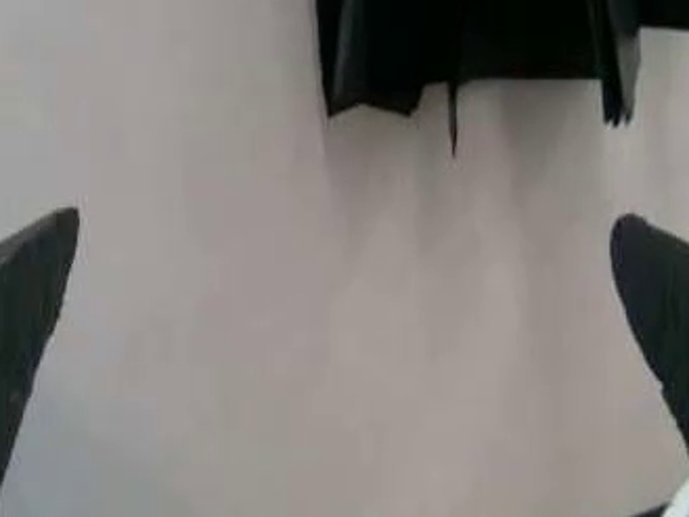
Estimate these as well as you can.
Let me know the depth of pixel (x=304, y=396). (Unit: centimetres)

52.0

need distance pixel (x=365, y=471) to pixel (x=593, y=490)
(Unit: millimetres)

229

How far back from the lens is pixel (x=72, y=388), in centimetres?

45.9

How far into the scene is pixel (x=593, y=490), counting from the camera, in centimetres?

64.4

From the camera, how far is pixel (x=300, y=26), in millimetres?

435

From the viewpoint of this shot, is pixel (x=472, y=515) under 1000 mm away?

yes

